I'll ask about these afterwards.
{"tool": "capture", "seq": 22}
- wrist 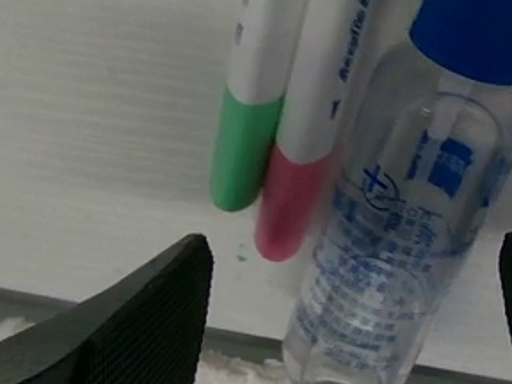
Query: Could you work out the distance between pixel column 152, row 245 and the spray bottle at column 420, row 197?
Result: Approx. 82 mm
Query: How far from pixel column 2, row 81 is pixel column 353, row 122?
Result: Approx. 82 mm
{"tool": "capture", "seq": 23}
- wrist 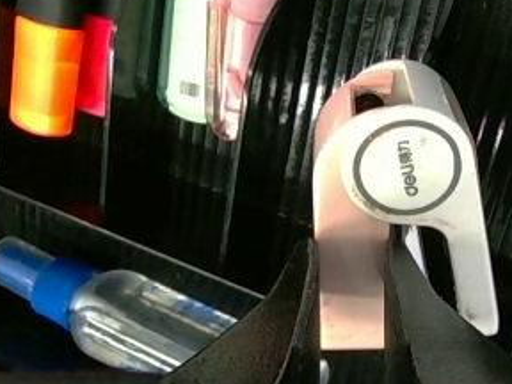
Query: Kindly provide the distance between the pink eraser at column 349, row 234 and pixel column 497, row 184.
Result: Approx. 70 mm
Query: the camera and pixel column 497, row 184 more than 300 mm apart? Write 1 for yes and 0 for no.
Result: 0
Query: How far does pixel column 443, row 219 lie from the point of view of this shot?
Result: Approx. 136 mm
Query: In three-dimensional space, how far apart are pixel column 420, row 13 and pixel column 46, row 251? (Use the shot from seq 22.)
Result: Approx. 125 mm
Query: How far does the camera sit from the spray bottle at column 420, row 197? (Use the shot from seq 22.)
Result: Approx. 133 mm
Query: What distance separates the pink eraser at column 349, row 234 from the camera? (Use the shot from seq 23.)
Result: Approx. 141 mm
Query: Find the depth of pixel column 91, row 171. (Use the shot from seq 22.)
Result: Approx. 179 mm
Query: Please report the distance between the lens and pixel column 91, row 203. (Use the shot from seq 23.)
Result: Approx. 224 mm
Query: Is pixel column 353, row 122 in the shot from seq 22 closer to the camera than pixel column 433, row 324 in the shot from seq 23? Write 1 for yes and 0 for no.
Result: 0
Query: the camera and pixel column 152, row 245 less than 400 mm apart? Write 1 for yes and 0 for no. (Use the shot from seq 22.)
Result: 1
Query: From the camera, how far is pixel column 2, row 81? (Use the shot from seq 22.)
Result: Approx. 170 mm
